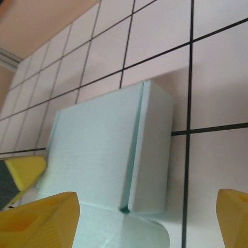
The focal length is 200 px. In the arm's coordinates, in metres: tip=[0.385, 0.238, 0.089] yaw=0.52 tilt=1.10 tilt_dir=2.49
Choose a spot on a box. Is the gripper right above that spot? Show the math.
Box: at (96, 150)
Going straight down, the gripper lands at: (212, 213)
Offset right in the picture ≈ -0.078 m
Offset up in the picture ≈ 0.054 m
Picture right, in the arm's axes = (cos(yaw), sin(yaw)) = (cos(0.52), sin(0.52)) = (0.868, 0.497)
Picture up, in the arm's axes = (-sin(yaw), cos(yaw)) = (-0.497, 0.868)
Move = offset right × picture right + offset up × picture up = -0.078 × (0.868, 0.497) + 0.054 × (-0.497, 0.868) = (-0.095, 0.008) m
Goal = tip + move = (0.385, 0.238) + (-0.095, 0.008) = (0.290, 0.246) m
Distance to move = √((-0.095)² + 0.008²) = 0.095 m
Lined up (within 0.02 m)? 0.095 ≥ 0.02, so no
